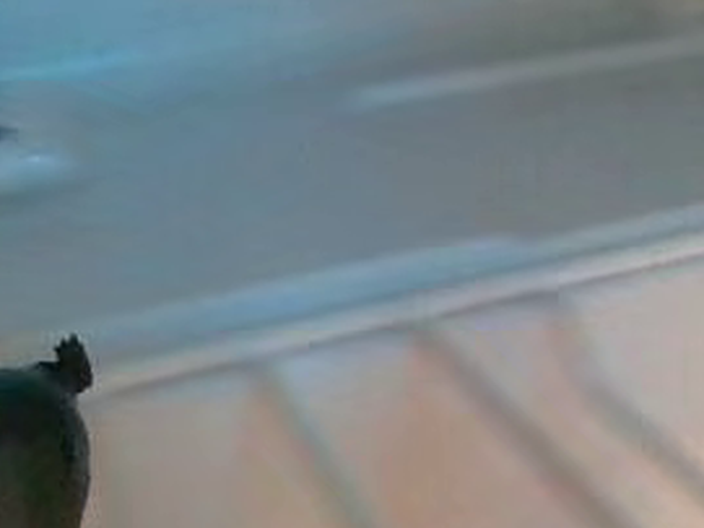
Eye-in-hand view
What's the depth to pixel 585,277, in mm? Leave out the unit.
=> 216
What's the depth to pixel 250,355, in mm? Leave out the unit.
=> 188
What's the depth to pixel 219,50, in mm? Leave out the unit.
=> 307
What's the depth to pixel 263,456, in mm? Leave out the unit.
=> 162
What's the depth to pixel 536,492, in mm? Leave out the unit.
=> 155
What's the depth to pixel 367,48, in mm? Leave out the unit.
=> 319
